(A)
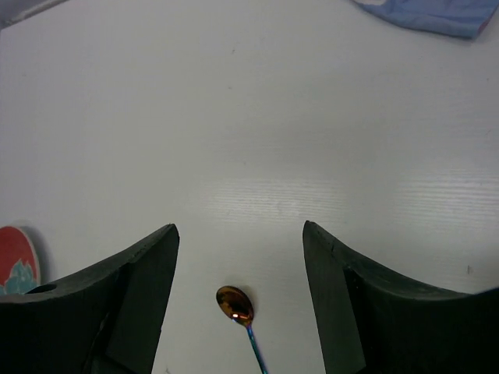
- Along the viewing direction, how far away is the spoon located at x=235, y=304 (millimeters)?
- 344 millimeters.
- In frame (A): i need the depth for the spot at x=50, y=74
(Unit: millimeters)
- 609 millimeters.
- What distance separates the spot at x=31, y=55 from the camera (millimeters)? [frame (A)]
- 654 millimeters.
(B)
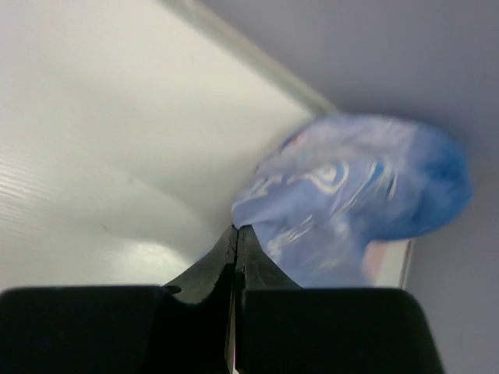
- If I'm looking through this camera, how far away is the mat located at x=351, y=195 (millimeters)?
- 368 millimeters.
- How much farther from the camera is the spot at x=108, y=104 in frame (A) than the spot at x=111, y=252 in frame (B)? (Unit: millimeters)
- 224 millimeters.
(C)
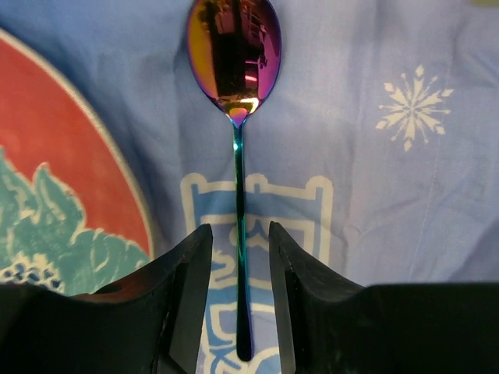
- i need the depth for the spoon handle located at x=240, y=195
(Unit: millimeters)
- 155 millimeters.
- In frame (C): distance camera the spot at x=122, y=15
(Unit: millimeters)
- 127 millimeters.
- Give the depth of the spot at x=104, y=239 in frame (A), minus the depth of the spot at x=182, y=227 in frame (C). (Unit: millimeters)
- 315 millimeters.
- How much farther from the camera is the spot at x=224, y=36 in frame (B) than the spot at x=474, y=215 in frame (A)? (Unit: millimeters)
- 110 millimeters.
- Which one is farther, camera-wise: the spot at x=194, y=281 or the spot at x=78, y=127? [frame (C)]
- The spot at x=78, y=127.
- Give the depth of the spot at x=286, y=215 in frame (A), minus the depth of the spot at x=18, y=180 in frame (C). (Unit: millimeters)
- 186 millimeters.
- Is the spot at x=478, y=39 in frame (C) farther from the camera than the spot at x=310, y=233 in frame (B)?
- No.
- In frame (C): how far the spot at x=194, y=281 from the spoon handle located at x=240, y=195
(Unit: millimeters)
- 62 millimeters.
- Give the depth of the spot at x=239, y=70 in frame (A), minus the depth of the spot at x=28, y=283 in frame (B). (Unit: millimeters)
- 144 millimeters.
